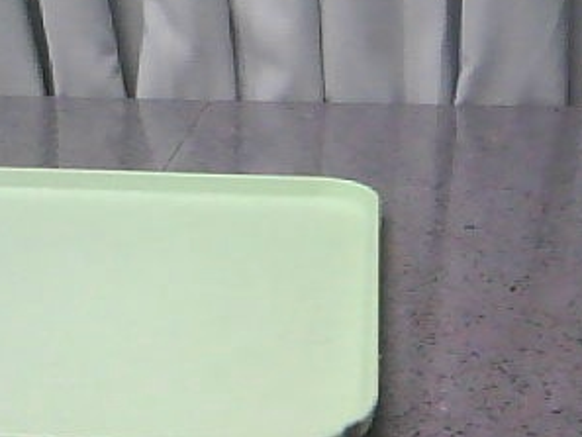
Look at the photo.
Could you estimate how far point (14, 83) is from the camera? 77.4 centimetres or so.
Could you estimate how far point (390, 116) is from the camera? 69.9 centimetres or so.
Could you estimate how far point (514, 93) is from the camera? 72.9 centimetres or so.
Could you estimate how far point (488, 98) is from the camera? 73.2 centimetres or so.
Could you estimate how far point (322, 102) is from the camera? 73.9 centimetres or so.
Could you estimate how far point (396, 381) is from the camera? 33.8 centimetres or so.
